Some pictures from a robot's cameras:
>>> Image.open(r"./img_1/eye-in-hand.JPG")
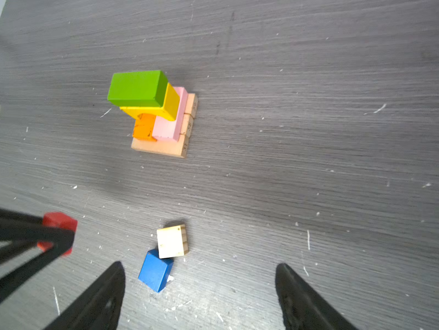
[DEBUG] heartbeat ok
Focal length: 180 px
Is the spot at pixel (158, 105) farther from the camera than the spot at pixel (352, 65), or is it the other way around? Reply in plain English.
I'd go with the spot at pixel (352, 65).
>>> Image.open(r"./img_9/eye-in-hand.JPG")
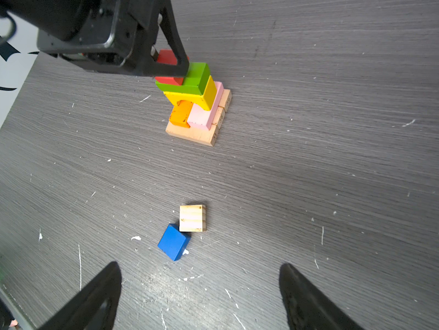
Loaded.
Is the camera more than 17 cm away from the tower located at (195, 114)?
yes
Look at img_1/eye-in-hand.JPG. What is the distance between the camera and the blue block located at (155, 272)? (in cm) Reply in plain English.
Roughly 19.5 cm.
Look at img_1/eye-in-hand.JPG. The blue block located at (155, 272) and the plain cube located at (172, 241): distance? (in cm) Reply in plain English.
~3.6 cm
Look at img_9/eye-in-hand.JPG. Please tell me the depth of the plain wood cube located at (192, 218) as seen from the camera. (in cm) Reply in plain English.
21.9 cm, roughly.
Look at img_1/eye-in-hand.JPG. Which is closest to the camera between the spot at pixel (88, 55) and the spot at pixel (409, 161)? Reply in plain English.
The spot at pixel (409, 161) is the nearer one.
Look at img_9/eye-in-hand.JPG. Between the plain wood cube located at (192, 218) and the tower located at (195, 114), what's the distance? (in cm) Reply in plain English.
Best guess: 12.4 cm.
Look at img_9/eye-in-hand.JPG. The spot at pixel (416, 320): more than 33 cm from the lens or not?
no
